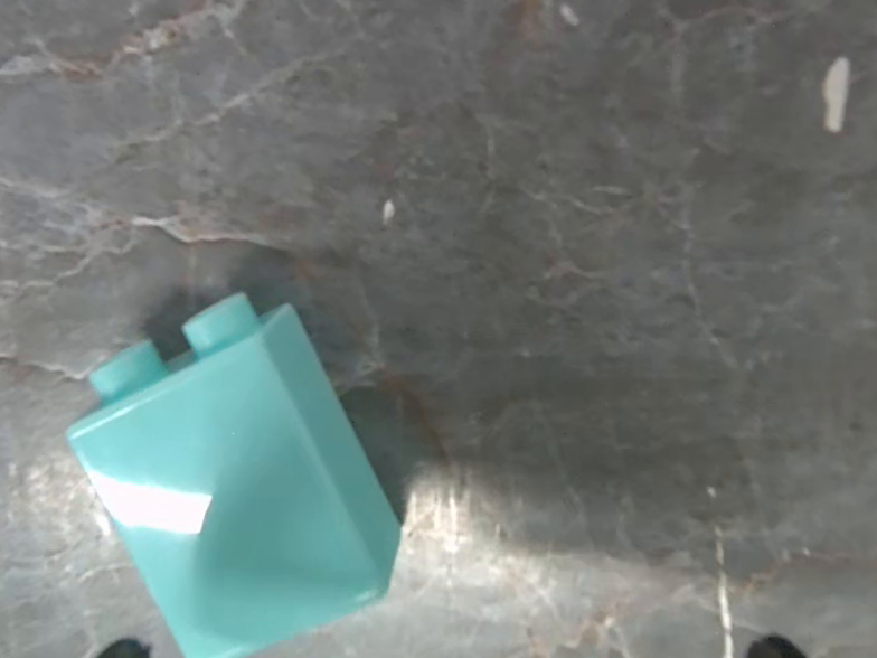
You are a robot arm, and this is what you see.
Set the gripper width for the loose cyan brick: how wide is it? Round it. Say it as you would aloud.

Four centimetres

